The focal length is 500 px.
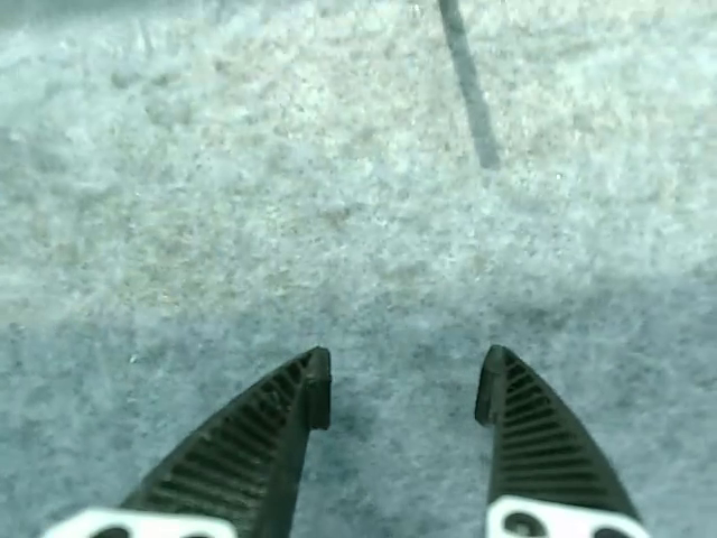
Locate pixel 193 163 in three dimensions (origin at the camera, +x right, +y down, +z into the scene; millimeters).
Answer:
(-45, -27, 129)

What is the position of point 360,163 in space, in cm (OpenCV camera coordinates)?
(-0.3, -2.7, 12.8)

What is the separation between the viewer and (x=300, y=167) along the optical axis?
5.05 inches

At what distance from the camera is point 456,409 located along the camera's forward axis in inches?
4.91

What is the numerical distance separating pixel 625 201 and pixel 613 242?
11mm

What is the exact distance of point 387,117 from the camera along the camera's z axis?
13.0cm

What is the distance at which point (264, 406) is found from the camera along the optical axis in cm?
9.7

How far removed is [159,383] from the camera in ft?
0.410

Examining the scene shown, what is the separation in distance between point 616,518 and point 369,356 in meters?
0.065

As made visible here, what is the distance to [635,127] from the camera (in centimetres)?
13.0

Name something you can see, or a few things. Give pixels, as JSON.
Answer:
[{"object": "dark cord", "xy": [465, 79]}]

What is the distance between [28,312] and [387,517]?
0.335ft

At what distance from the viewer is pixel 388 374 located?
12.5 centimetres

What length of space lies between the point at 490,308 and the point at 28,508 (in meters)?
0.123

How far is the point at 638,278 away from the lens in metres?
0.126
